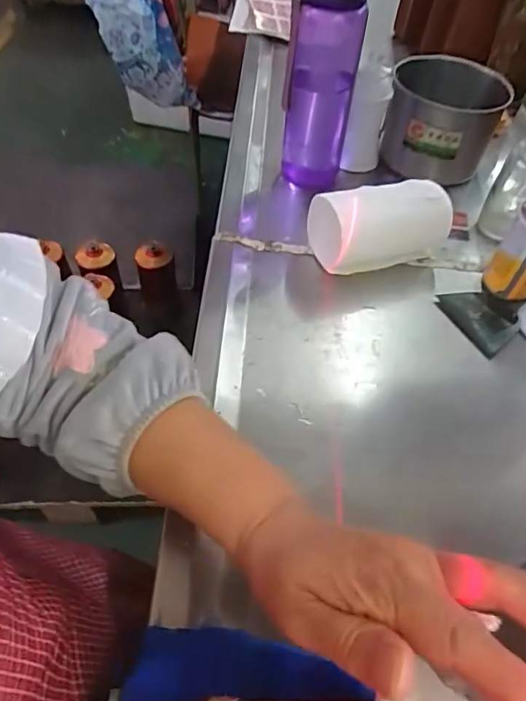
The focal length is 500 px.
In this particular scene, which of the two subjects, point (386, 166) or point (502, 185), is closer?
point (502, 185)

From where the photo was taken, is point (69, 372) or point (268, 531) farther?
point (69, 372)

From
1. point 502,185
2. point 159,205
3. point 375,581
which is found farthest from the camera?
point 159,205

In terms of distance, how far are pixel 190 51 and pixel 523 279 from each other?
1300 millimetres

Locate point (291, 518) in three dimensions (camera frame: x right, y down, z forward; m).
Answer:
(0.014, 0.084, 0.237)

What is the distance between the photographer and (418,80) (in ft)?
2.228

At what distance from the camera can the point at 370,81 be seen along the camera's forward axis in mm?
600

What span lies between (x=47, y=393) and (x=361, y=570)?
0.643 feet

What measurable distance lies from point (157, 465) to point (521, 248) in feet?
1.314

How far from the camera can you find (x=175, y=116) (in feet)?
6.304

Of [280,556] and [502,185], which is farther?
[502,185]

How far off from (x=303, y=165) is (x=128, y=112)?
1697 millimetres

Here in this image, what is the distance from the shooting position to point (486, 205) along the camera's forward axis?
0.624 metres

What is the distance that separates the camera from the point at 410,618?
0.172 meters

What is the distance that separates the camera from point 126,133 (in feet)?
6.908

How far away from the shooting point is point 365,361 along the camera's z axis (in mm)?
451

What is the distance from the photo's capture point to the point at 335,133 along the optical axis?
627mm

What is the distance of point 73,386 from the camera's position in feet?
0.919

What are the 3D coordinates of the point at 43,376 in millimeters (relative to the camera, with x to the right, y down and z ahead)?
(-124, 17, 284)

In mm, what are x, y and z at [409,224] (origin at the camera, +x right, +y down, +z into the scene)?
(150, -123, 533)

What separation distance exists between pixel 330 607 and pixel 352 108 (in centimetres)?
56.3

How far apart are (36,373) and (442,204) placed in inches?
16.42

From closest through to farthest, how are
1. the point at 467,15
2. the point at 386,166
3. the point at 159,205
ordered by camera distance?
the point at 386,166 → the point at 467,15 → the point at 159,205
